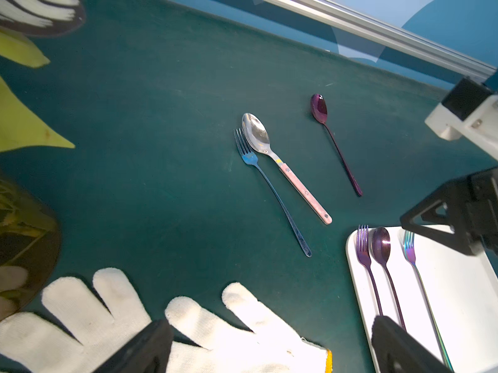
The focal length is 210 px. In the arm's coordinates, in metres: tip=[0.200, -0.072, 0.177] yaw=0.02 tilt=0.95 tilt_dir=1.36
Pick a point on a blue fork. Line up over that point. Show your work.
Blue fork: at (247, 154)
Going straight down, the gripper lands at: (227, 309)
Gap right in the image ≈ 0.012 m
Gap up in the image ≈ 0.201 m
Image right, in the arm's axes = (cos(yaw), sin(yaw)) = (cos(0.02), sin(0.02)) = (1.000, 0.020)
Image up, in the arm's axes = (-sin(yaw), cos(yaw)) = (-0.020, 1.000)
Move = gap right × image right + gap up × image up = 0.012 × (1.000, 0.020) + 0.201 × (-0.020, 1.000) = (0.008, 0.201) m
Goal = tip + move = (0.200, -0.072) + (0.008, 0.201) = (0.208, 0.129) m
Length of the move = √(0.008² + 0.201²) = 0.201 m
Already lined up (within 0.02 m)? 0.201 ≥ 0.02, so no
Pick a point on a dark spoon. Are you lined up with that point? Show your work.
Dark spoon: at (318, 103)
Going straight down, the gripper lands at: (227, 309)
Gap right in the image ≈ 0.139 m
Gap up in the image ≈ 0.330 m
Image right, in the arm's axes = (cos(yaw), sin(yaw)) = (cos(0.02), sin(0.02)) = (1.000, 0.020)
Image up, in the arm's axes = (-sin(yaw), cos(yaw)) = (-0.020, 1.000)
Move = gap right × image right + gap up × image up = 0.139 × (1.000, 0.020) + 0.330 × (-0.020, 1.000) = (0.132, 0.333) m
Goal = tip + move = (0.200, -0.072) + (0.132, 0.333) = (0.332, 0.261) m
Length of the move = √(0.132² + 0.333²) = 0.358 m
Lined up (within 0.02 m)? 0.358 ≥ 0.02, so no
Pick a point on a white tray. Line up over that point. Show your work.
White tray: at (484, 338)
Going straight down, the gripper lands at: (227, 309)
Gap right in the image ≈ 0.408 m
Gap up in the image ≈ -0.041 m
Image right, in the arm's axes = (cos(yaw), sin(yaw)) = (cos(0.02), sin(0.02)) = (1.000, 0.020)
Image up, in the arm's axes = (-sin(yaw), cos(yaw)) = (-0.020, 1.000)
Move = gap right × image right + gap up × image up = 0.408 × (1.000, 0.020) + (-0.041) × (-0.020, 1.000) = (0.409, -0.033) m
Goal = tip + move = (0.200, -0.072) + (0.409, -0.033) = (0.609, -0.105) m
Length of the move = √(0.409² + (-0.033)²) = 0.410 m
Already lined up (within 0.02 m)? 0.410 ≥ 0.02, so no
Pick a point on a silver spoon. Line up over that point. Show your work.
Silver spoon: at (254, 130)
Going straight down, the gripper lands at: (227, 309)
Gap right in the image ≈ 0.017 m
Gap up in the image ≈ 0.234 m
Image right, in the arm's axes = (cos(yaw), sin(yaw)) = (cos(0.02), sin(0.02)) = (1.000, 0.020)
Image up, in the arm's axes = (-sin(yaw), cos(yaw)) = (-0.020, 1.000)
Move = gap right × image right + gap up × image up = 0.017 × (1.000, 0.020) + 0.234 × (-0.020, 1.000) = (0.012, 0.234) m
Goal = tip + move = (0.200, -0.072) + (0.012, 0.234) = (0.212, 0.162) m
Length of the move = √(0.012² + 0.234²) = 0.234 m
Already lined up (within 0.02 m)? 0.234 ≥ 0.02, so no
